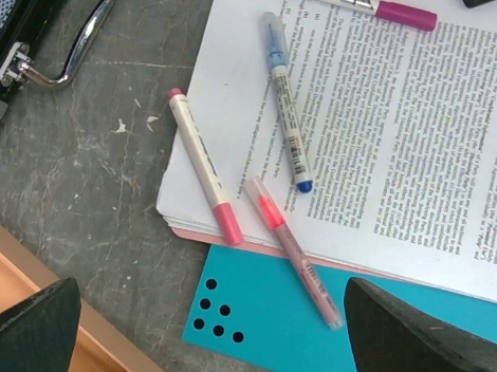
remaining fingertip advance to the teal folder at (255, 321)?
A) 127 millimeters
B) 209 millimeters
C) 47 millimeters
D) 78 millimeters
Answer:
D
From the fingertips, how far forward (along the gripper axis) is the blue-capped pen at (271, 22)?
A) 1762 millimeters
B) 251 millimeters
C) 480 millimeters
D) 920 millimeters
Answer:
B
How far to the side of the end effector does the blue-capped pen at (271, 22) lie?
A) right by 43 millimeters
B) left by 43 millimeters
Answer:
A
Side of the teal folder at (255, 321) with respect to the end effector: left or right?
A) right
B) left
Answer:
A
